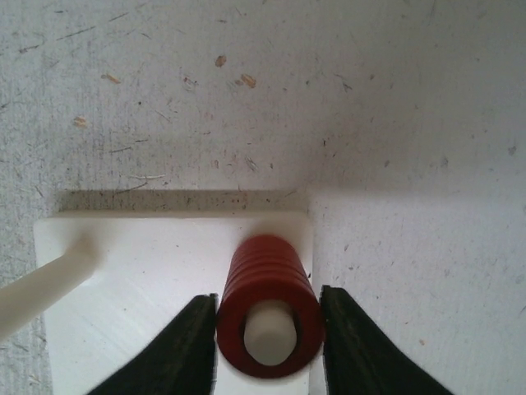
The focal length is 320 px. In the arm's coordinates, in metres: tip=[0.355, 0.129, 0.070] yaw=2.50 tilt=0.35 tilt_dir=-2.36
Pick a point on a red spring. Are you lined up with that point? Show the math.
Red spring: at (267, 271)
Going straight down, the gripper lands at: (263, 306)
Error right in the image ≈ 0.001 m
Error up in the image ≈ 0.011 m
Image right, in the arm's axes = (cos(yaw), sin(yaw)) = (cos(2.50), sin(2.50)) = (-0.801, 0.598)
Image up, in the arm's axes = (-sin(yaw), cos(yaw)) = (-0.598, -0.801)
Move = error right × image right + error up × image up = 0.001 × (-0.801, 0.598) + 0.011 × (-0.598, -0.801) = (-0.007, -0.008) m
New position = tip + move = (0.355, 0.129) + (-0.007, -0.008) = (0.348, 0.121) m
Length of the move = √((-0.007)² + (-0.008)²) = 0.011 m
Lined up (within 0.02 m)? 0.011 < 0.02, so yes
